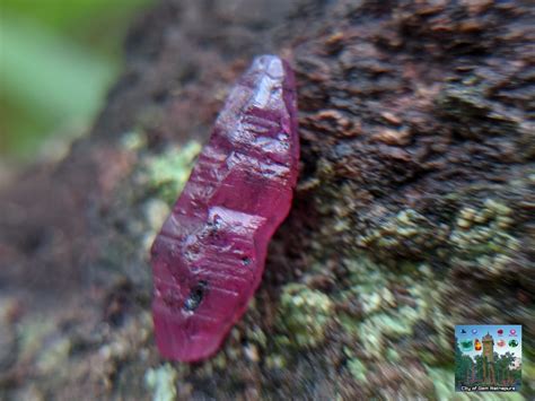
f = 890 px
- In the real world, how long is the ruby crystal, in cm? Digits only.
= 1.2
- To grasp the ruby crystal, what opening width is needed, in cm? Digits only.
= 0.4
- Can you tell how far the ruby crystal is from the camera, in cm? Digits only.
= 3.5
